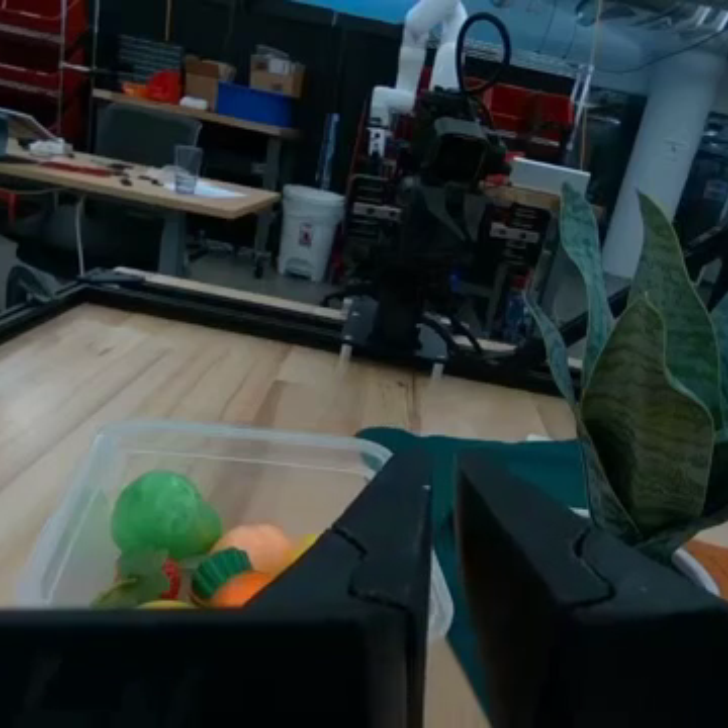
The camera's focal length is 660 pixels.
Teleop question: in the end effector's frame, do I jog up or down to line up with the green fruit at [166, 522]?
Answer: down
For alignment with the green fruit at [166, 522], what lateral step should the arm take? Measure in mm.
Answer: left 123 millimeters
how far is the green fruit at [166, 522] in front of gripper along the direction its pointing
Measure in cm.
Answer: 19.3 centimeters
